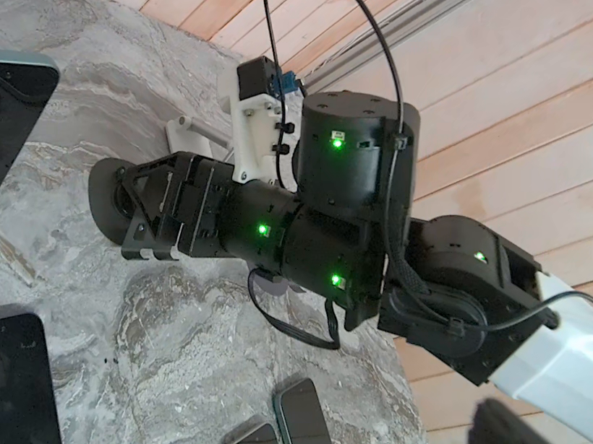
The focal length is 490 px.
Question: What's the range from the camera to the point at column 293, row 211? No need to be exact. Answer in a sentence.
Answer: The point at column 293, row 211 lies at roughly 0.34 meters from the camera.

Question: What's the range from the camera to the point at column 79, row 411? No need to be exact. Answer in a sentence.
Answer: The point at column 79, row 411 lies at roughly 0.35 meters from the camera.

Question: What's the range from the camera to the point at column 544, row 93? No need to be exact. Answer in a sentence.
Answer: The point at column 544, row 93 lies at roughly 0.77 meters from the camera.

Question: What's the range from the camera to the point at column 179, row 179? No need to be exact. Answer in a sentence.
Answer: The point at column 179, row 179 lies at roughly 0.35 meters from the camera.

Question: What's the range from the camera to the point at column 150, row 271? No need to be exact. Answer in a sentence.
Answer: The point at column 150, row 271 lies at roughly 0.44 meters from the camera.

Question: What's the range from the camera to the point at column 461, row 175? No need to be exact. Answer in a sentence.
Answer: The point at column 461, row 175 lies at roughly 0.83 meters from the camera.

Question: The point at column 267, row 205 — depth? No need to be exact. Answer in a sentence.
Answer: The point at column 267, row 205 lies at roughly 0.34 meters from the camera.

